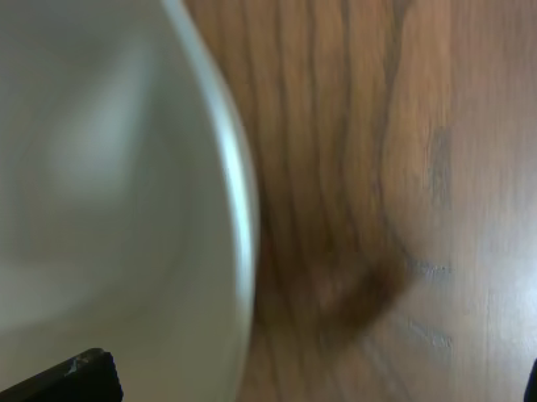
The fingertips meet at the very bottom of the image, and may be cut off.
sideways and up-down TCP shift to the white bowl at (78, 209) (cm; positive means left and down):
[7.8, -2.1]
the white bowl at (78, 209) depth from viewpoint (cm):
13.9
